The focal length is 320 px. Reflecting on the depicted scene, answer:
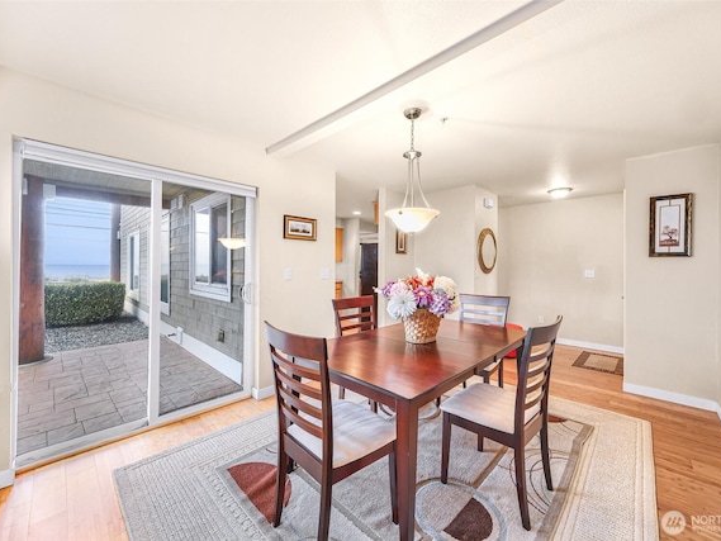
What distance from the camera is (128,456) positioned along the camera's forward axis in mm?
2173

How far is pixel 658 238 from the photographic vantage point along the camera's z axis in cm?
296

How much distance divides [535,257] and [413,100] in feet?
14.0

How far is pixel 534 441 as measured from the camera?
225cm

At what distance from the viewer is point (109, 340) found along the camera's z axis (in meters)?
2.53

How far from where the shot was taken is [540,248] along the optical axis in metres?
5.27

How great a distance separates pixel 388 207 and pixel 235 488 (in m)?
3.61

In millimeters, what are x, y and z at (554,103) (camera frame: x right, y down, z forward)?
(1295, -1113, 2095)

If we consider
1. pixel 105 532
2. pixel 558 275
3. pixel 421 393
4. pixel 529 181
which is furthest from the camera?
pixel 558 275

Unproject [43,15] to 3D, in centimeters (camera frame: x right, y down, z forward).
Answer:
(-142, -115, 151)

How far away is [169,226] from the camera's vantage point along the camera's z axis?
2.72 m

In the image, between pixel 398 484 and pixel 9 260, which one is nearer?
pixel 398 484

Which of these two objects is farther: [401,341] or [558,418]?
[558,418]

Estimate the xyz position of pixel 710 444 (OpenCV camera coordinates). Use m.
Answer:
(2.50, 1.24, 2.21)

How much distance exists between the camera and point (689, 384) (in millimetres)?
2845

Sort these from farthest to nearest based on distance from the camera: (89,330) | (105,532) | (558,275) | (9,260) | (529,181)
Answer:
1. (558,275)
2. (529,181)
3. (89,330)
4. (9,260)
5. (105,532)

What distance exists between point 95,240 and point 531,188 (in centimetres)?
474

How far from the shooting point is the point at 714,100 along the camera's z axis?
2047 millimetres

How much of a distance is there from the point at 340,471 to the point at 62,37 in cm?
244

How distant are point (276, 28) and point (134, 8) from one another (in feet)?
1.95

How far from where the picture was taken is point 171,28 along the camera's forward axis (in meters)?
1.56

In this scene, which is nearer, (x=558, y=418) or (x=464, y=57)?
(x=464, y=57)

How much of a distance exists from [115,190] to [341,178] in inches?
91.3
